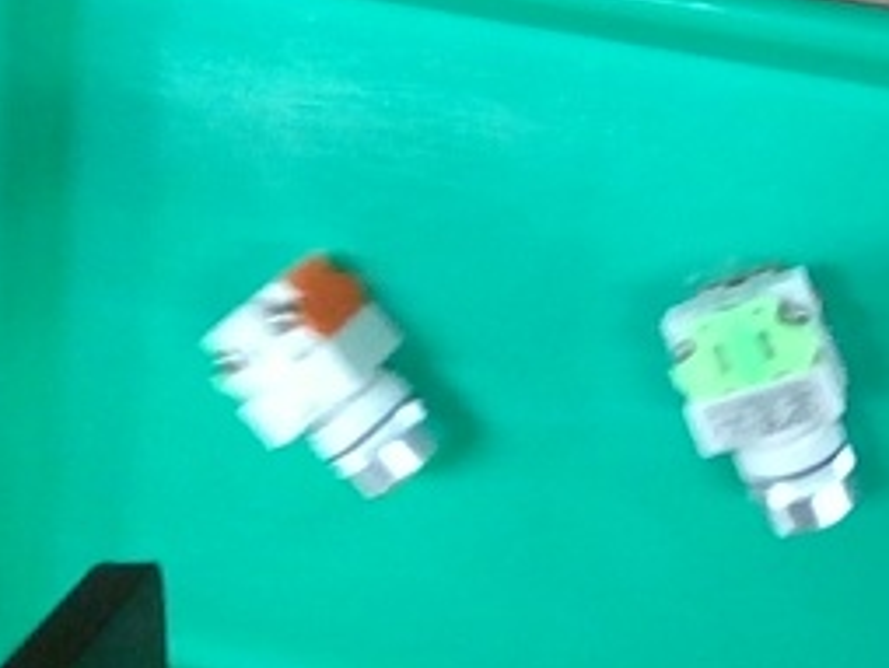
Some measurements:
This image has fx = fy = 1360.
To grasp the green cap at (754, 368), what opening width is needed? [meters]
Just about 0.041 m.

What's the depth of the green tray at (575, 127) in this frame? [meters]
0.360 m from the camera.

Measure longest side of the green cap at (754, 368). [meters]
It comes to about 0.066 m.

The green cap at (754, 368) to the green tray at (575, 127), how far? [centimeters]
Roughly 7.9 cm.

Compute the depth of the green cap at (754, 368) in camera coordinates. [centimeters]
Estimated at 33.3 cm.

